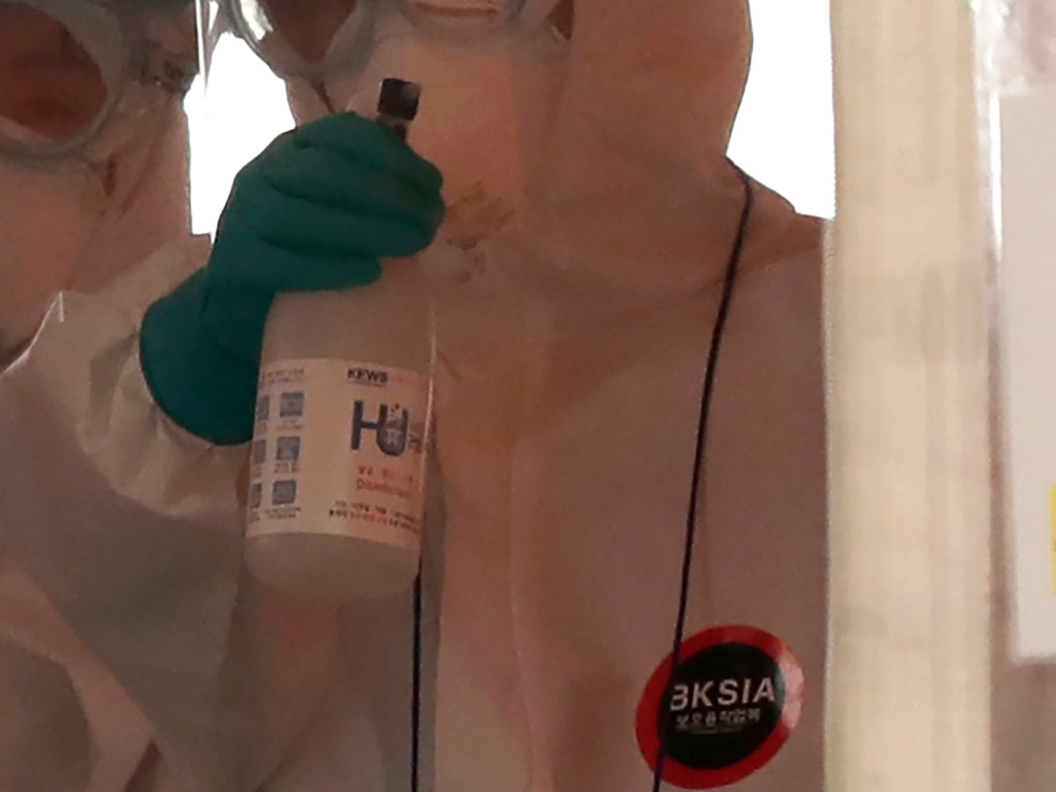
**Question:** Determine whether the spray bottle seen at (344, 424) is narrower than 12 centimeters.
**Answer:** yes

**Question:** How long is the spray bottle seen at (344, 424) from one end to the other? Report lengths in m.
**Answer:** 0.210 meters

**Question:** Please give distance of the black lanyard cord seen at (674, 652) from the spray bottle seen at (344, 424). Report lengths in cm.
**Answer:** 23.6 centimeters

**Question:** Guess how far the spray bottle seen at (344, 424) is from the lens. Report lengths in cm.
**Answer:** 143.9 centimeters

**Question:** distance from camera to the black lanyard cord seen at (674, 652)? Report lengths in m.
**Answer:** 1.580 meters

